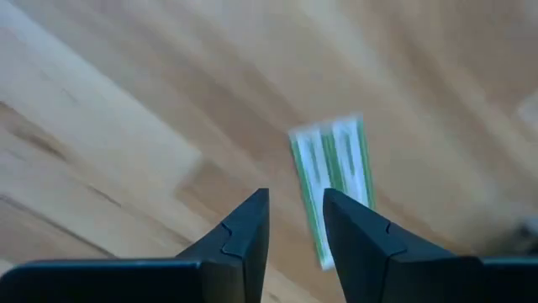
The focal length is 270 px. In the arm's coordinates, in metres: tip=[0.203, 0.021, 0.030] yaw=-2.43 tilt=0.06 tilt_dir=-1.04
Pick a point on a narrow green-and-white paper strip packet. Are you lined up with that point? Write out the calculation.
Narrow green-and-white paper strip packet: at (329, 148)
Where the gripper would land: (292, 161)
Offset right in the picture ≈ 0.021 m
Offset up in the picture ≈ 0.007 m
Picture right, in the arm's axes = (cos(yaw), sin(yaw)) = (cos(-2.43), sin(-2.43)) = (-0.757, -0.653)
Picture up, in the arm's axes = (-sin(yaw), cos(yaw)) = (0.653, -0.757)
Move = offset right × picture right + offset up × picture up = 0.021 × (-0.757, -0.653) + 0.007 × (0.653, -0.757) = (-0.011, -0.019) m
Target = tip + move = (0.203, 0.021) + (-0.011, -0.019) = (0.192, 0.002) m
Length of the move = √((-0.011)² + (-0.019)²) = 0.022 m
Lined up (within 0.02 m)? 0.022 ≥ 0.02, so no
